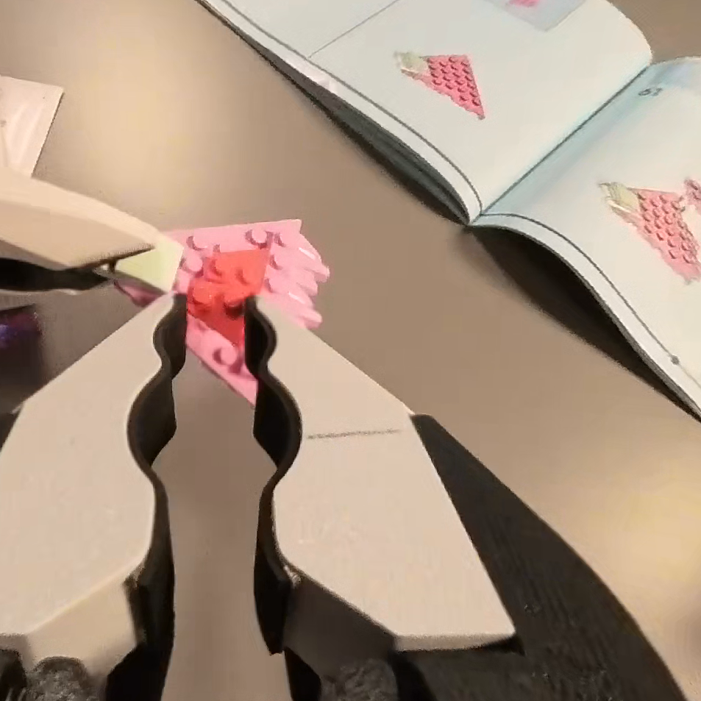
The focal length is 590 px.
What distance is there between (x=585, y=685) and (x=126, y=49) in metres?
0.269

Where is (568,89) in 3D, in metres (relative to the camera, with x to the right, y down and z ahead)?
(0.084, -0.107, 0.272)

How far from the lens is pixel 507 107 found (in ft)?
0.849

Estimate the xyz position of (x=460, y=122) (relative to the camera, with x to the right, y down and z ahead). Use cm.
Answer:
(3.9, -9.0, 25.0)

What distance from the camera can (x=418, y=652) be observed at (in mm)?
66

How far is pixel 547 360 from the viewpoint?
0.232m

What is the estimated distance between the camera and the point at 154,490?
77mm

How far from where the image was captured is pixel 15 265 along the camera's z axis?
0.150 meters

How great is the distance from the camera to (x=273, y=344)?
0.114 m

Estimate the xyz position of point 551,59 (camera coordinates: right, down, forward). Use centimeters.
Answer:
(7.8, -12.1, 27.4)

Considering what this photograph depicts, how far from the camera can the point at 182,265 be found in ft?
0.526

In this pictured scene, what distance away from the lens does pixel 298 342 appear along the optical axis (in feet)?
0.376

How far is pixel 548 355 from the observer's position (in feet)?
0.763
